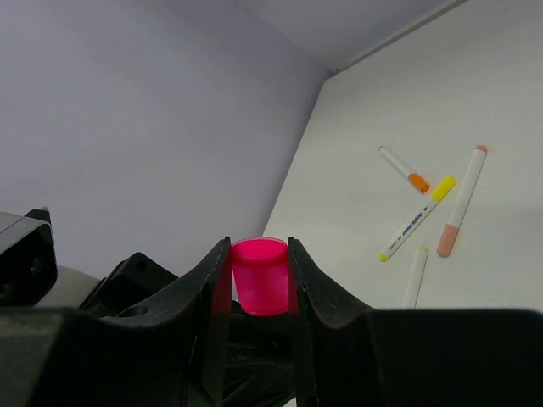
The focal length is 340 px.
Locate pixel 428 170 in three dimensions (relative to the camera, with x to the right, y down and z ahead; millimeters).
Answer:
(187, -42, 402)

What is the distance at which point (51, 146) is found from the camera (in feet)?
1.908

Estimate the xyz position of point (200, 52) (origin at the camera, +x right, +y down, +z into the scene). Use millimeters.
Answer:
(-150, -317, 691)

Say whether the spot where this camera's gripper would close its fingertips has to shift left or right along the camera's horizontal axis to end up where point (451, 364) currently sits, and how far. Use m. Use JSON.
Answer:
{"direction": "right", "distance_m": 0.022}

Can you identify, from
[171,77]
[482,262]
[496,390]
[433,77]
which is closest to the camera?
[496,390]

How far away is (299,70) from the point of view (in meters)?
0.788

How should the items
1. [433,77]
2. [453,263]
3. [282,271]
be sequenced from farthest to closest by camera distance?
[433,77], [453,263], [282,271]

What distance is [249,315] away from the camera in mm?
180

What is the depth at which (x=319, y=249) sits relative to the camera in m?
0.527

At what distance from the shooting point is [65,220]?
0.592 metres

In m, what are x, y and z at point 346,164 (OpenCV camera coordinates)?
(0.123, -0.068, 0.560)

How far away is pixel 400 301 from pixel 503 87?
25.7cm

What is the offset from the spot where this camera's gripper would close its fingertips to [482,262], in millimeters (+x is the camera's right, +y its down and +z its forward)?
(195, 32, 152)

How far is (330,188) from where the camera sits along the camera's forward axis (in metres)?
0.574

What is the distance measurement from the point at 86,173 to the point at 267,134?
1.230 feet

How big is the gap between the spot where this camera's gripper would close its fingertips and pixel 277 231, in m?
0.528

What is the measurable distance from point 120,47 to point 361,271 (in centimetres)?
58.9

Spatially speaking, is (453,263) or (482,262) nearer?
(482,262)

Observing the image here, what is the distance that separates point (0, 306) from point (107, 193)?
52.0 centimetres

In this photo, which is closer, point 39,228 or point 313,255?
point 39,228

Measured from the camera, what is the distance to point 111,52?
621 millimetres

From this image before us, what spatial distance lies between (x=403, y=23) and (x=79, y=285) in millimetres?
668

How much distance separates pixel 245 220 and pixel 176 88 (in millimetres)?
307

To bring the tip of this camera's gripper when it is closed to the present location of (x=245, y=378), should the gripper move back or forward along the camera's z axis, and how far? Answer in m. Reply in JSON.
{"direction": "forward", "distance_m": 0.021}

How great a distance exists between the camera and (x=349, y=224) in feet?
1.601

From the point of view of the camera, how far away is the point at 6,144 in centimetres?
55.3

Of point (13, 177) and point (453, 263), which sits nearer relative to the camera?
point (453, 263)
